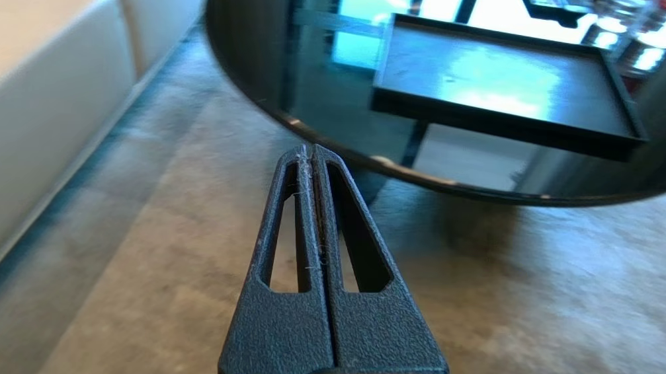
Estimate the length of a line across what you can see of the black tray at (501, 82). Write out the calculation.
Actual size ≈ 35.9 cm
Opposite edges: (382, 58), (634, 109)
Size in pixels = √((634 − 382)² + (109 − 58)²) = 257 px
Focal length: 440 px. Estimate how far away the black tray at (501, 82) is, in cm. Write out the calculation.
Distance = focal length × actual size / size in pixels = 440 × 35.9 / 257 = 61.5 cm
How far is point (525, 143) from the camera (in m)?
0.579
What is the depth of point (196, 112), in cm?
127.2
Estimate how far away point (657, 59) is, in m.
0.740
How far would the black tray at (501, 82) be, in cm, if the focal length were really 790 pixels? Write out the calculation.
Distance = focal length × actual size / size in pixels = 790 × 35.9 / 257 = 110.4 cm
